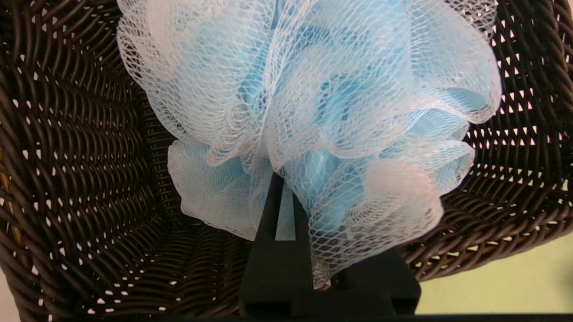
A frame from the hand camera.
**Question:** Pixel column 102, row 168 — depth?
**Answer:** 167 millimeters

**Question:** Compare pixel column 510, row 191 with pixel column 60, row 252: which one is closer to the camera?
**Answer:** pixel column 60, row 252

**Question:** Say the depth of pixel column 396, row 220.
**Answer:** 104 millimeters

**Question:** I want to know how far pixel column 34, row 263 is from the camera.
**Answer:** 116 millimeters

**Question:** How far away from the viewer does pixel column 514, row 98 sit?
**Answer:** 186 millimeters

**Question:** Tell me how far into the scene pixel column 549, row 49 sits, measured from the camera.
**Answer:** 164 millimeters

